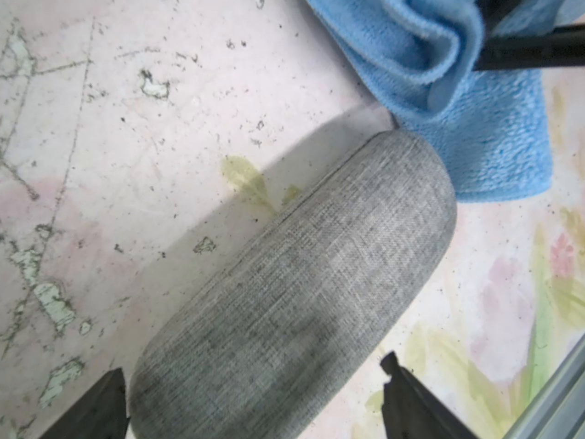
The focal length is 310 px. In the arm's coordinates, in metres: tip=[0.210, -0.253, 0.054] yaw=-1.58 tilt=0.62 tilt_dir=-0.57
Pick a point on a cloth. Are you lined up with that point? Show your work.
Cloth: pixel (489, 135)
Going straight down, the gripper lands at: (251, 380)
Error right in the picture ~ 0.105 m
Error up in the picture ~ 0.083 m
Picture right, in the arm's axes = (cos(yaw), sin(yaw)) = (cos(-1.58), sin(-1.58)) = (-0.009, -1.000)
Picture up, in the arm's axes = (-sin(yaw), cos(yaw)) = (1.000, -0.009)
Move = error right * picture right + error up * picture up = 0.105 * (-0.009, -1.000) + 0.083 * (1.000, -0.009) = (0.082, -0.106) m
Target = tip + move = (0.210, -0.253) + (0.082, -0.106) = (0.292, -0.359) m
Length of the move = sqrt(0.082**2 + (-0.106)**2) = 0.134 m
Lined up (within 0.02 m)? 0.134 >= 0.02, so no
